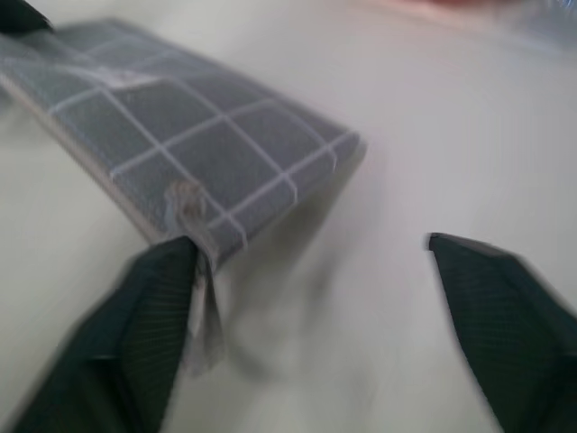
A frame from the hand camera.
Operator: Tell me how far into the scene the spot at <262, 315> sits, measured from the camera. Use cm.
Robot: About 14.7 centimetres.
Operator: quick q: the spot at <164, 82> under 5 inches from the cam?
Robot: No.
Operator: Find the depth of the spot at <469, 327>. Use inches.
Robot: About 3.2 inches.
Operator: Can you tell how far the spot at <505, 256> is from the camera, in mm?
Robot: About 75 millimetres.
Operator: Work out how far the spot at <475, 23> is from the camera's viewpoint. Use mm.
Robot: About 261 millimetres.
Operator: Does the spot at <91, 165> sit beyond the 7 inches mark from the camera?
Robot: No.
